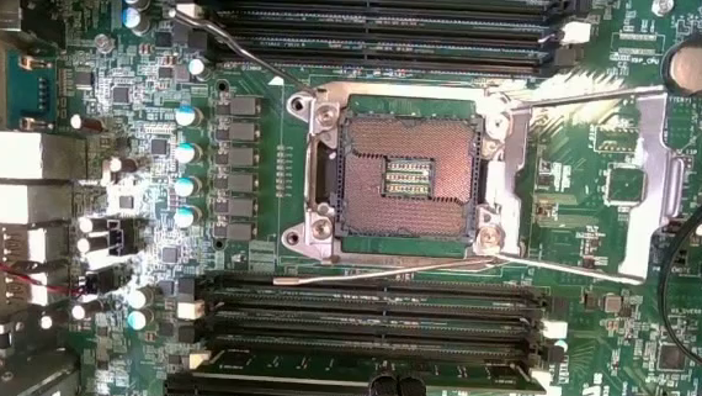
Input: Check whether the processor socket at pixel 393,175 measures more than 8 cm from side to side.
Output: no
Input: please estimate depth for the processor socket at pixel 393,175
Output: approx. 0.203 m
